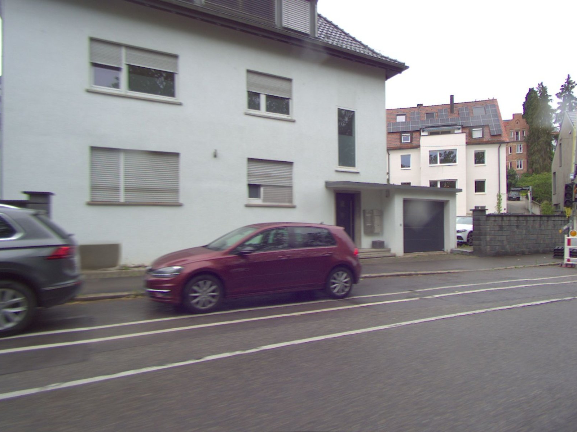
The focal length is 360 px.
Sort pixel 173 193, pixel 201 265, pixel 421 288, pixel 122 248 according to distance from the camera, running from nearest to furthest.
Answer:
pixel 201 265, pixel 421 288, pixel 122 248, pixel 173 193

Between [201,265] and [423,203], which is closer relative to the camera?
[201,265]

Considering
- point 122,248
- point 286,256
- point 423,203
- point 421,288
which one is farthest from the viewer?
point 423,203

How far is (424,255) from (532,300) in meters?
7.05

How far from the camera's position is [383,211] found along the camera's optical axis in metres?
14.4

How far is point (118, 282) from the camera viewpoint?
413 inches

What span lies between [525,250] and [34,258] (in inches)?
681

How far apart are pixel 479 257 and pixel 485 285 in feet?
19.2

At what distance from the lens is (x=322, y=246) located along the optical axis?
267 inches

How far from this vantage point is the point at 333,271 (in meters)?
6.94

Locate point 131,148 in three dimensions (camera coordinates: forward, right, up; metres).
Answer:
(10.70, -4.58, 1.89)

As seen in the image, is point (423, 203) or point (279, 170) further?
point (423, 203)

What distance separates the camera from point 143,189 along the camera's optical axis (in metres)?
10.8

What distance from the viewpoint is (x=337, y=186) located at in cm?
1377

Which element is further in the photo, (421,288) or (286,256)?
(421,288)

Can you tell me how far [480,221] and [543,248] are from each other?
4377 millimetres

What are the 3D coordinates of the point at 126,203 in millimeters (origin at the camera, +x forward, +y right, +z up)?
(10540, -4654, 347)

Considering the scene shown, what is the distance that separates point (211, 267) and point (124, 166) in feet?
20.4

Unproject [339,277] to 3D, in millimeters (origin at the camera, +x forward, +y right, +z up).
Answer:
(6963, 1018, -1163)

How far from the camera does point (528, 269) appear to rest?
10788 mm

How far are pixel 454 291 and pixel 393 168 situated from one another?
113 feet

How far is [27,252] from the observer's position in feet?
16.0

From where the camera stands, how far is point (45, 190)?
319 inches
